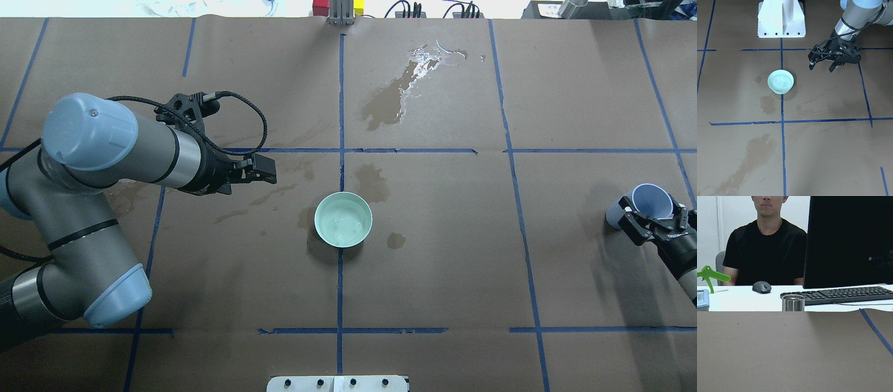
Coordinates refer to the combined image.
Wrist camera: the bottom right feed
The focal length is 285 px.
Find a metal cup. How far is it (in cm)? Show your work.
Pixel: (792, 302)
Edge pixels: (782, 302), (804, 302)
Apparent size = 804 - 782 = 22 px
Physical size ≈ 5.5 cm
Depth = focal length × physical size / apparent size = 285 × 5.5 / 22 = 71.2 cm
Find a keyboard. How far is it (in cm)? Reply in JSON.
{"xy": [840, 294], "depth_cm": 112.7}
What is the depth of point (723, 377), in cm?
41.0
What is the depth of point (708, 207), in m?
2.410
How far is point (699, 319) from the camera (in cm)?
64.3
